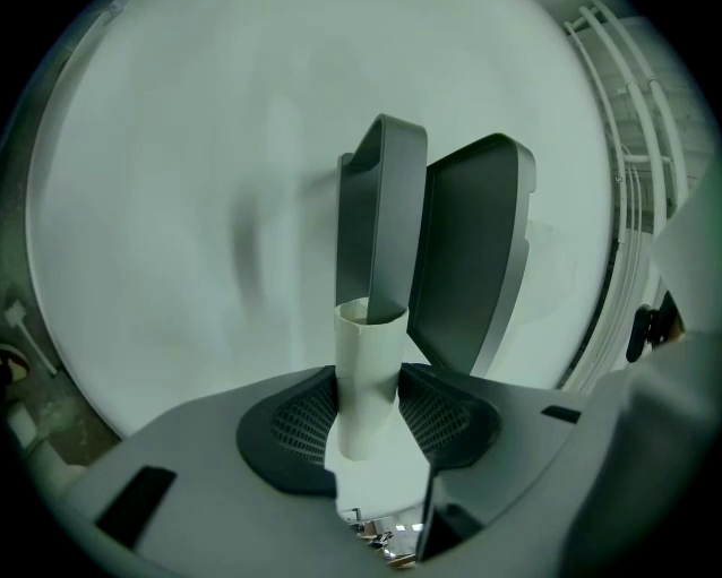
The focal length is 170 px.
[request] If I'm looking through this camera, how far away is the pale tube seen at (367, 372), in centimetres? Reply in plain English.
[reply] Measured from the camera, the pale tube seen at (367, 372) is 7.3 centimetres away.
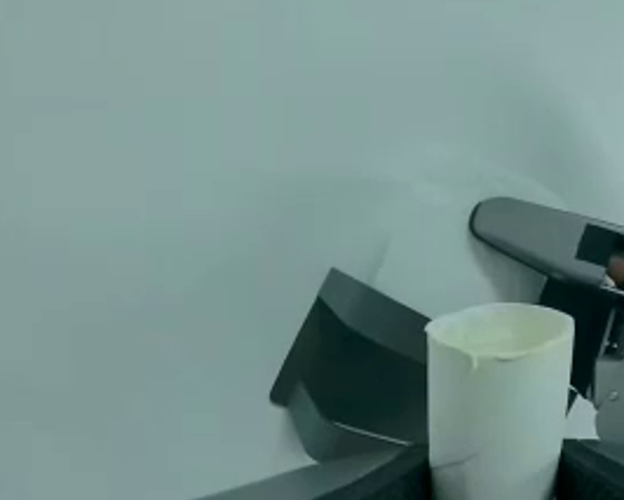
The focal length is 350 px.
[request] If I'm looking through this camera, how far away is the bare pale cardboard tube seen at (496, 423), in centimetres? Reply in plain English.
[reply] Measured from the camera, the bare pale cardboard tube seen at (496, 423) is 6.3 centimetres away.
